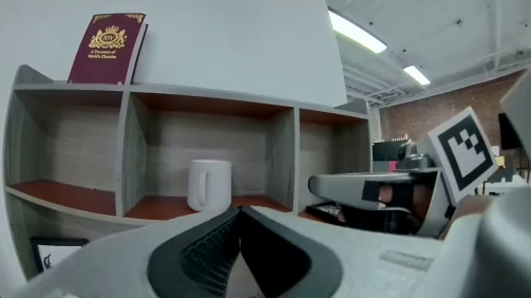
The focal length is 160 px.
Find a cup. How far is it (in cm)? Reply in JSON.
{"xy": [209, 184], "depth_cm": 26.6}
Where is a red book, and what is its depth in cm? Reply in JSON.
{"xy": [108, 50], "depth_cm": 27.3}
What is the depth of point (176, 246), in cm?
5.5
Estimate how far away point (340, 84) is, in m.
0.535
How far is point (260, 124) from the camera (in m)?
0.423
